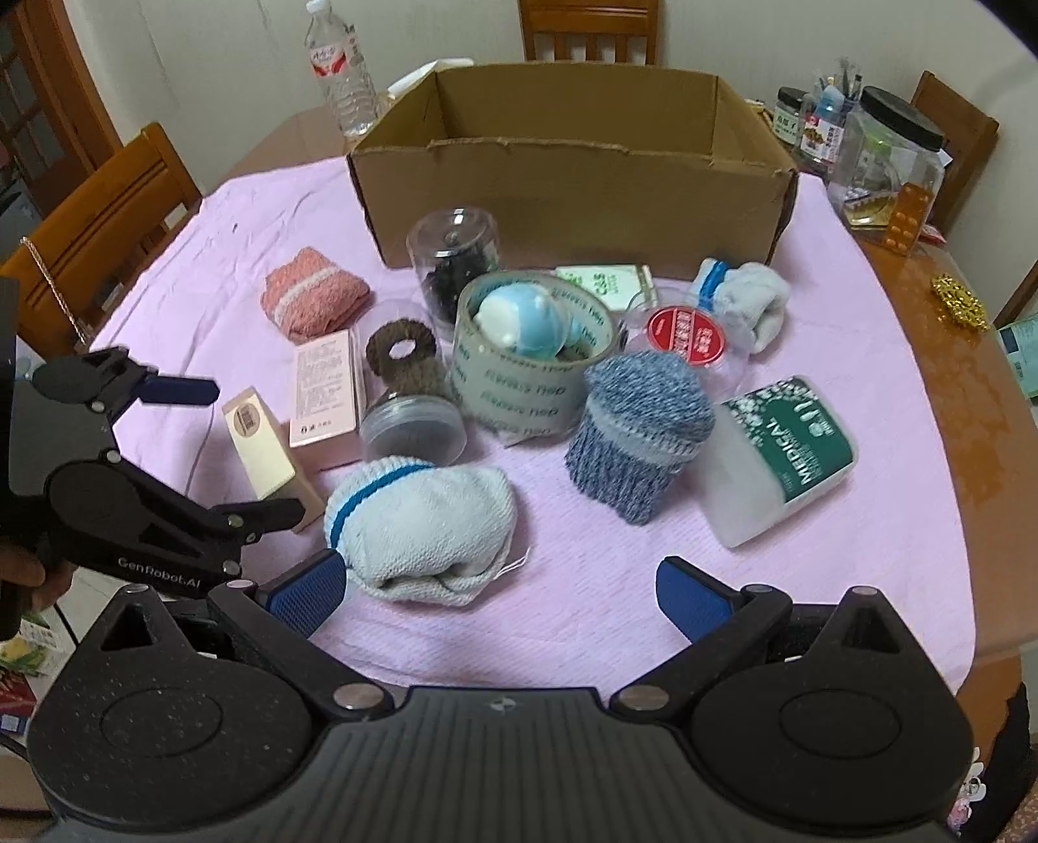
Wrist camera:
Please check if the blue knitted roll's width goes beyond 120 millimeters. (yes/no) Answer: no
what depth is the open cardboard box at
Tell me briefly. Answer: Estimated at 266 millimeters.
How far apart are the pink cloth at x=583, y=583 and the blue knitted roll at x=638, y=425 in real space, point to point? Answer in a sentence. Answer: My estimate is 79 millimeters.
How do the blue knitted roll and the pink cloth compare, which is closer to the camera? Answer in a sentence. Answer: The blue knitted roll is closest.
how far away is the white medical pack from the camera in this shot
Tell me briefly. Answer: Estimated at 194 millimeters.
